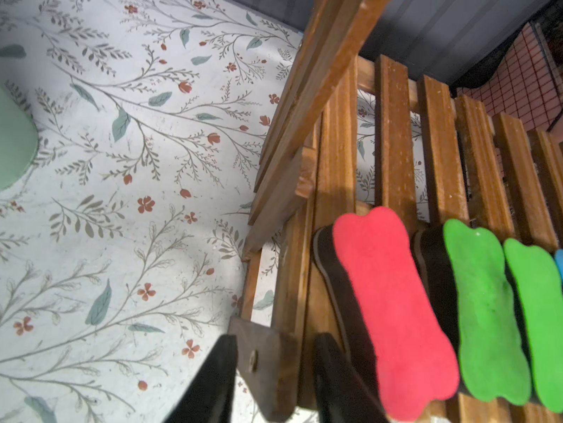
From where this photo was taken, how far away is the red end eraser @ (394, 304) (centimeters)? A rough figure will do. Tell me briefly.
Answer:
Maybe 9 centimetres.
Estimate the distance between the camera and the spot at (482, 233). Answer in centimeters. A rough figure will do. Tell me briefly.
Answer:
12 centimetres from the camera.
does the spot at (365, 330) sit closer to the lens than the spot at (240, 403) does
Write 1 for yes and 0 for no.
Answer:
1
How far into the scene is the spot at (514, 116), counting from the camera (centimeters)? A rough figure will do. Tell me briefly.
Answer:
Its depth is about 36 centimetres.
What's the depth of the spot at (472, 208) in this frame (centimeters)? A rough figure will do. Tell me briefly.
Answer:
It's about 17 centimetres away.
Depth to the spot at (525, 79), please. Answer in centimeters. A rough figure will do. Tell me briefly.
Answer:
Roughly 36 centimetres.
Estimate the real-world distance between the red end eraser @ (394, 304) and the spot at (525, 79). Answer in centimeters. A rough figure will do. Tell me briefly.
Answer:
Straight line: 46 centimetres.
